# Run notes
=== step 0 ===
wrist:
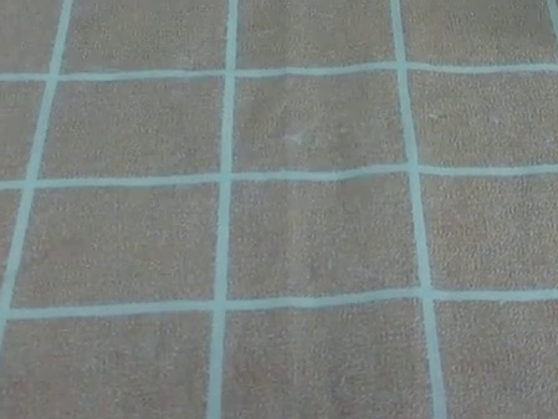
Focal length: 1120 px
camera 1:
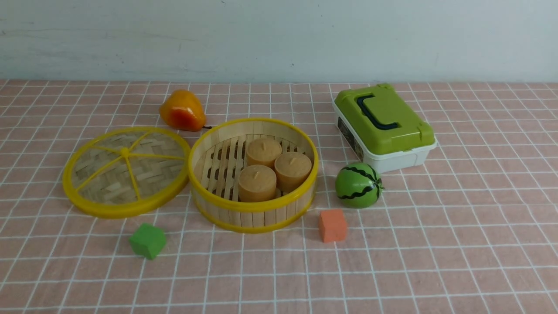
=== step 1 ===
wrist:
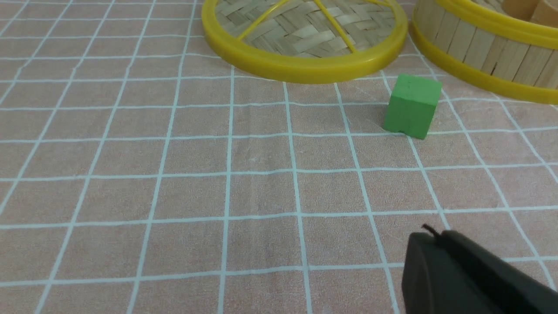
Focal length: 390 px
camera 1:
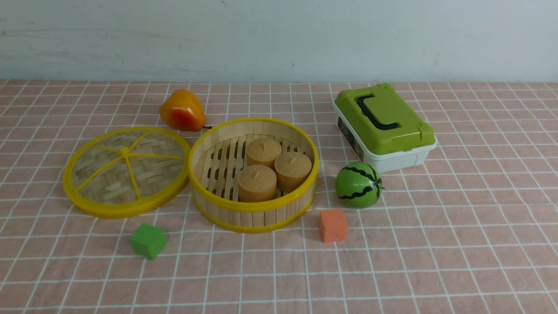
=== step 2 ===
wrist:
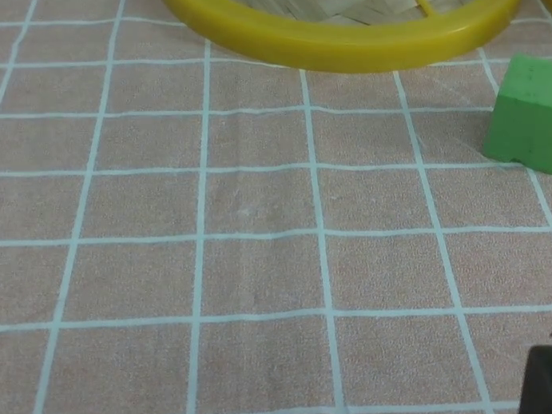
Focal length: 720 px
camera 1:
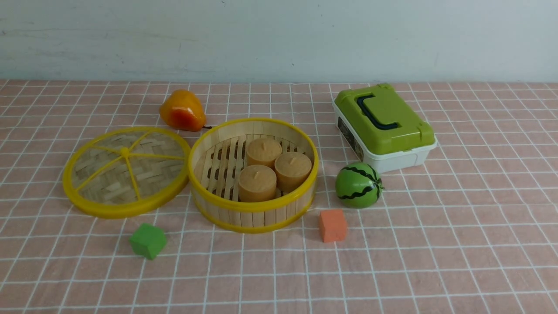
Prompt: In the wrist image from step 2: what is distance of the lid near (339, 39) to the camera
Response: approximately 13.9 inches

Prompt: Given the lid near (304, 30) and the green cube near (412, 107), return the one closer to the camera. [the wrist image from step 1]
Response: the green cube

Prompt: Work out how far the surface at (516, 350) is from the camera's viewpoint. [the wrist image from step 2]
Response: approximately 9.6 inches

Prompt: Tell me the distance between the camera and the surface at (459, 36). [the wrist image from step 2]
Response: approximately 14.3 inches

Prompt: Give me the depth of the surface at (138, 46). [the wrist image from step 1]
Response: approximately 15.3 inches

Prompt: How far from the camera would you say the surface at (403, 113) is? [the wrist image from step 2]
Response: approximately 13.2 inches

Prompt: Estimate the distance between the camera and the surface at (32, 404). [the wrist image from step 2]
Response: approximately 8.9 inches

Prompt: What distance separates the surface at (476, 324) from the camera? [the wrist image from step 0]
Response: approximately 9.8 inches

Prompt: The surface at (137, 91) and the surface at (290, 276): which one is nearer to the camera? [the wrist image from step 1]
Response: the surface at (290, 276)

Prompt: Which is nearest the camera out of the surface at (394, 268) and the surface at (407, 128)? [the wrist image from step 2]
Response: the surface at (394, 268)

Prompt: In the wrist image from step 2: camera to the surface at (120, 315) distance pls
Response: approximately 9.9 inches

